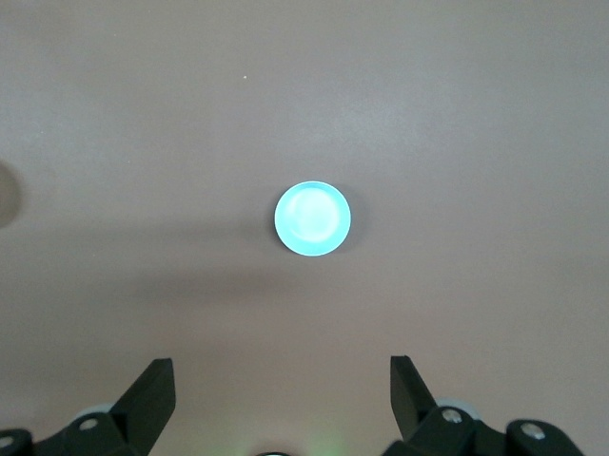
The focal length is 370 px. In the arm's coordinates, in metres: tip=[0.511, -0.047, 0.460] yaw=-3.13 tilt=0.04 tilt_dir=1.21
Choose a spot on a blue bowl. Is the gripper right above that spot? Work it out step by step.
Blue bowl: pixel (311, 213)
Where the gripper would land: (301, 224)
Offset right in the picture ≈ 0.016 m
Offset up in the picture ≈ 0.018 m
Picture right, in the arm's axes = (cos(yaw), sin(yaw)) = (cos(-3.13), sin(-3.13)) = (-1.000, -0.012)
Picture up, in the arm's axes = (-sin(yaw), cos(yaw)) = (0.012, -1.000)
Move = offset right × picture right + offset up × picture up = 0.016 × (-1.000, -0.012) + 0.018 × (0.012, -1.000) = (-0.016, -0.018) m
Target = tip + move = (0.511, -0.047) + (-0.016, -0.018) = (0.495, -0.065) m
Distance to move = √((-0.016)² + (-0.018)²) = 0.024 m
Lined up (within 0.02 m)? 0.024 ≥ 0.02, so no
